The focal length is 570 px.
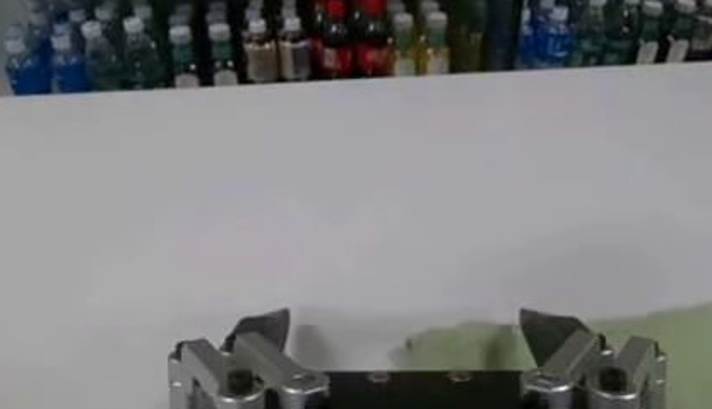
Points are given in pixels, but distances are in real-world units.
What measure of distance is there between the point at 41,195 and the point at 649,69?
1.384 feet

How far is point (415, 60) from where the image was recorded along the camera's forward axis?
116.8 centimetres

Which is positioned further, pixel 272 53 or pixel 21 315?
pixel 272 53

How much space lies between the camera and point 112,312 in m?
0.24

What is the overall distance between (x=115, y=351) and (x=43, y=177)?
141mm

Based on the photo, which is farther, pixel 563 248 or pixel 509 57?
pixel 509 57

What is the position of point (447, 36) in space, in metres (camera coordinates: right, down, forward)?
(0.196, -0.359, 1.190)

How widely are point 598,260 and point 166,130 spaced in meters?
0.26

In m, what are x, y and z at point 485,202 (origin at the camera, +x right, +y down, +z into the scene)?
(0.069, -0.001, 0.300)

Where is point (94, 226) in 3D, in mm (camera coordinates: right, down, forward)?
(-130, 11, 286)

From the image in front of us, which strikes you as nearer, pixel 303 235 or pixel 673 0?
pixel 303 235

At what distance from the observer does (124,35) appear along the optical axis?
1.06 metres

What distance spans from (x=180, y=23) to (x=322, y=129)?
85.0cm

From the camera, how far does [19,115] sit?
1.208ft

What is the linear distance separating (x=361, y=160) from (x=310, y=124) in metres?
0.05

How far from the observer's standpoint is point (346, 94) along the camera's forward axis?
1.278 feet

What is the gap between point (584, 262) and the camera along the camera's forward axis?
0.26 metres

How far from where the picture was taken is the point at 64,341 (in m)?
0.23

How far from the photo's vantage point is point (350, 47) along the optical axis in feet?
3.66

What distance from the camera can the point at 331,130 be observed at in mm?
354

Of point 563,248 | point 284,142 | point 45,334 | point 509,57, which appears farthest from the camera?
point 509,57

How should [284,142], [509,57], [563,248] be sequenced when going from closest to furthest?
[563,248] < [284,142] < [509,57]

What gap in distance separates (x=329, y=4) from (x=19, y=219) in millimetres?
890
